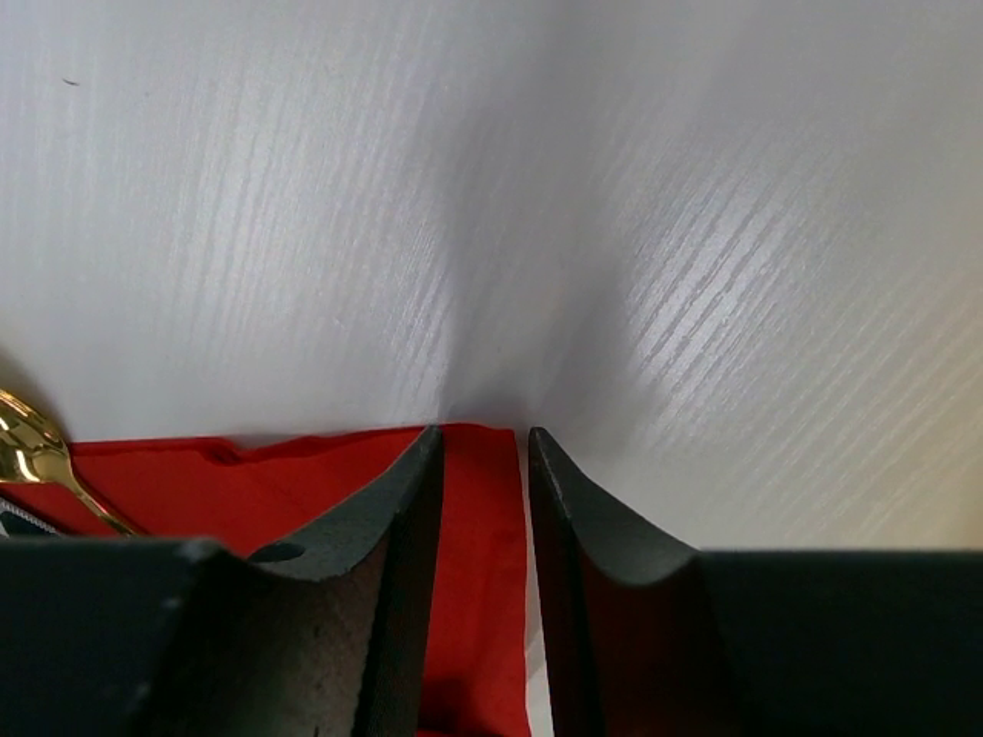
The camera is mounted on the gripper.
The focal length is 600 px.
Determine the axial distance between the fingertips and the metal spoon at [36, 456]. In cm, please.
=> about 0.9 centimeters
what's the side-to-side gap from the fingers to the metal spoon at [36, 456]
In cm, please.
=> 13.1 centimeters left
